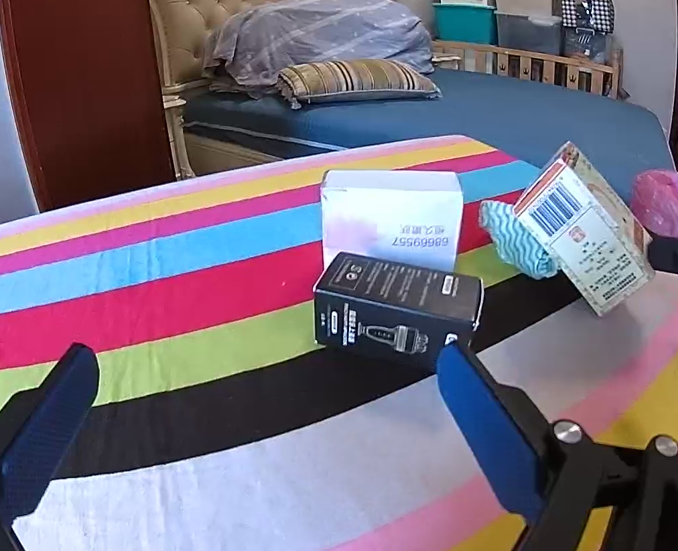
line length the spot at pixel x=82, y=491 to the white box at x=391, y=218 = 9.1 inches
line length the spot at pixel x=595, y=207 to the black box at x=394, y=310 = 5.5 inches
line length the spot at pixel x=380, y=375 to the spot at pixel x=96, y=537 = 6.3 inches
line length the spot at pixel x=506, y=51 to the spot at pixel x=188, y=445 = 139.5 inches
range to the white box at x=391, y=218 = 10.1 inches
the black box at x=394, y=310 camera range = 8.0 inches
greater camera distance (the spot at pixel x=265, y=126, the spot at pixel x=188, y=445) = the spot at pixel x=265, y=126
more distant of the spot at pixel x=506, y=51 / the spot at pixel x=595, y=207 = the spot at pixel x=506, y=51
